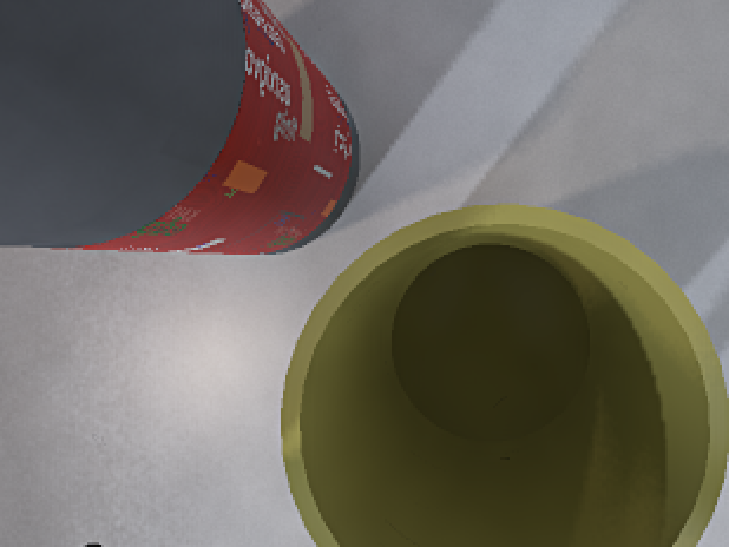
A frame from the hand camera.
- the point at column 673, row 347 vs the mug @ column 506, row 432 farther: the mug @ column 506, row 432
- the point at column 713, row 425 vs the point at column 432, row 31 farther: the point at column 432, row 31
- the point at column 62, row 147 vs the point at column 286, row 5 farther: the point at column 286, row 5
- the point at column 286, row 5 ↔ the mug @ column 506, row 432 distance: 15.3 centimetres
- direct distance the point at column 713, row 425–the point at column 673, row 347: 1.6 centimetres
